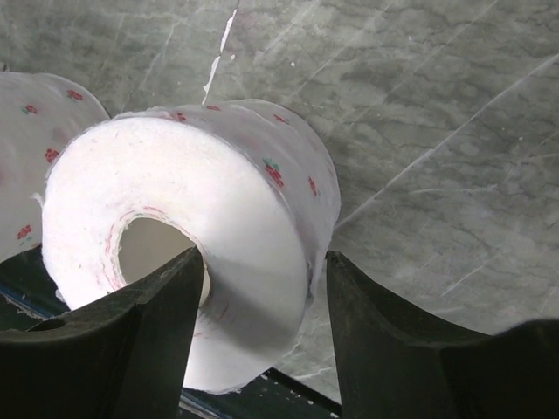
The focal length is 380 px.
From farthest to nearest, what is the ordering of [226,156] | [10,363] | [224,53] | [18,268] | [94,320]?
[18,268], [224,53], [226,156], [94,320], [10,363]

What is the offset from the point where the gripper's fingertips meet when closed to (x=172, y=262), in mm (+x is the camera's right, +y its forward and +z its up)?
(-28, -26, 1)

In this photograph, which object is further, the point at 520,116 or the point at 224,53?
the point at 224,53

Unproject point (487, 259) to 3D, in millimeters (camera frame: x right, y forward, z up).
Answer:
(125, 227, -30)

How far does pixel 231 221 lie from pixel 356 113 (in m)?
0.124

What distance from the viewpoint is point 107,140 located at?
12.8 cm

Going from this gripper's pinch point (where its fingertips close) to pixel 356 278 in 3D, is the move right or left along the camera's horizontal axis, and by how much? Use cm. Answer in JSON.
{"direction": "right", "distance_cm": 2.9}

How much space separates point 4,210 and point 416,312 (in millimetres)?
188

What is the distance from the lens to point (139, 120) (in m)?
0.124

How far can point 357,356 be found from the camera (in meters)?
0.087

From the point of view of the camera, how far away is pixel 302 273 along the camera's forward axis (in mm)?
129

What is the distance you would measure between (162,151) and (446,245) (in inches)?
7.11

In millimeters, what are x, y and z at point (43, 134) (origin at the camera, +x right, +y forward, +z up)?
(-128, 202, 40)

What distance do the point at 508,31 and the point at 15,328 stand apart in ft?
1.424

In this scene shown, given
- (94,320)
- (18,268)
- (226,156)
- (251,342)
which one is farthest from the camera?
(18,268)

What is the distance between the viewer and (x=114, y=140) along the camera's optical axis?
127 mm

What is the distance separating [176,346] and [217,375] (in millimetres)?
47

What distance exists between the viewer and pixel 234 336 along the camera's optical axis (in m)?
0.143

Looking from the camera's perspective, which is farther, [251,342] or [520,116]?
[520,116]

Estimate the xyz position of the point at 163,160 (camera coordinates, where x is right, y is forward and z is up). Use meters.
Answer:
(-0.039, 0.126, 0.016)

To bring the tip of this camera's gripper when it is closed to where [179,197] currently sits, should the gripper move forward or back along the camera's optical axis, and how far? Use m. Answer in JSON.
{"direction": "back", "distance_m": 0.021}

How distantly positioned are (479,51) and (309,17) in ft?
0.296

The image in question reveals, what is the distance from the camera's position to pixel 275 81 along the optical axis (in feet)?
0.728

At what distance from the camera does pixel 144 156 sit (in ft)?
0.415

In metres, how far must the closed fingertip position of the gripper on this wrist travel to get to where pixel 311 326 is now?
0.143

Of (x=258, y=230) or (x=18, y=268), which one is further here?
(x=18, y=268)

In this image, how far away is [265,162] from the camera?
0.430ft
